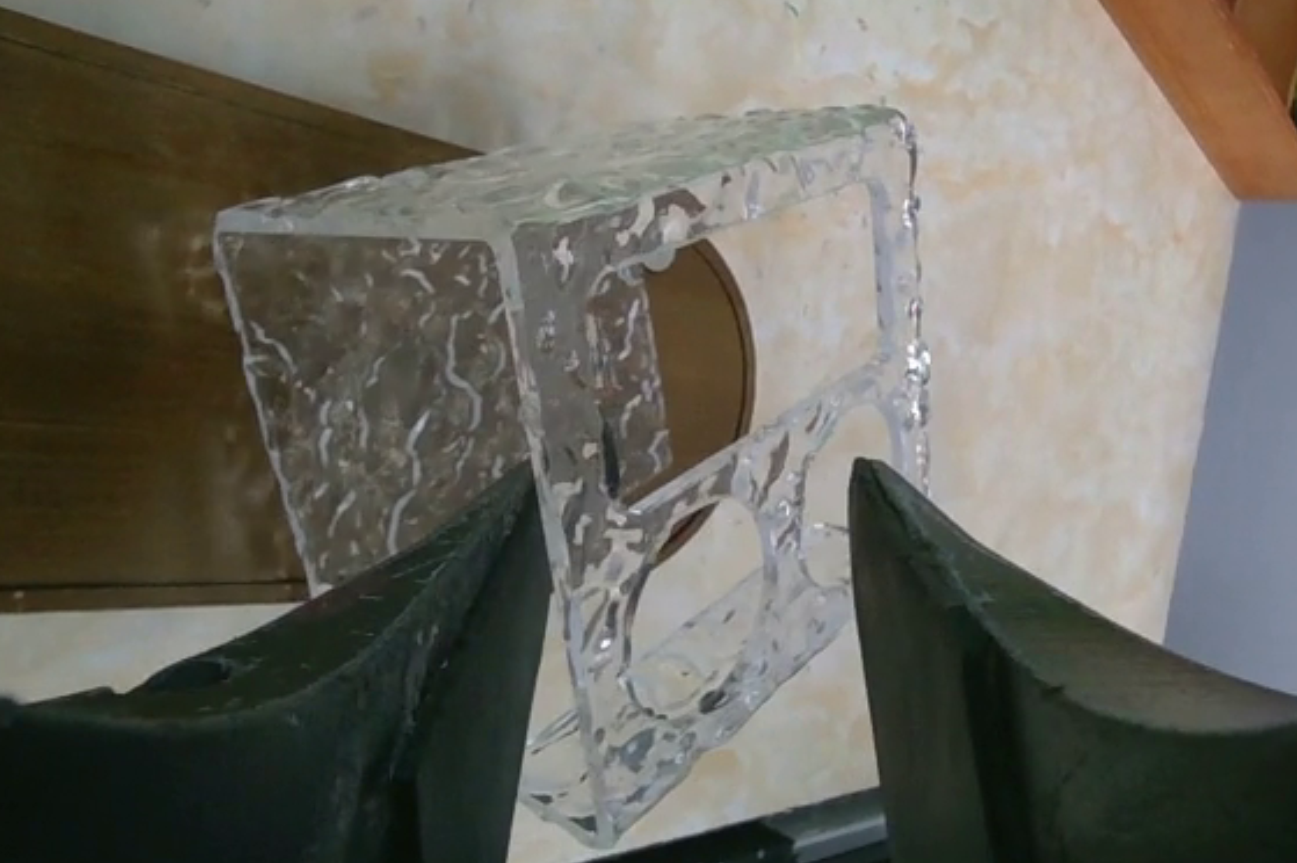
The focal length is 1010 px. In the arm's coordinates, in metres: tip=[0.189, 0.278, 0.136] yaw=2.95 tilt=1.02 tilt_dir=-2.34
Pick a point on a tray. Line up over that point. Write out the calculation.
Tray: at (24, 249)
Going straight down, the gripper lands at: (366, 399)
Offset right in the picture ≈ -0.070 m
Offset up in the picture ≈ 0.034 m
Picture right, in the arm's axes = (cos(yaw), sin(yaw)) = (cos(2.95), sin(2.95)) = (-0.982, 0.190)
Picture up, in the arm's axes = (-sin(yaw), cos(yaw)) = (-0.190, -0.982)
Move = offset right × picture right + offset up × picture up = -0.070 × (-0.982, 0.190) + 0.034 × (-0.190, -0.982) = (0.062, -0.047) m
Goal = tip + move = (0.189, 0.278) + (0.062, -0.047) = (0.251, 0.231) m
Length of the move = √(0.062² + (-0.047)²) = 0.078 m
Lined up to begin with (within 0.02 m)? 0.078 ≥ 0.02, so no
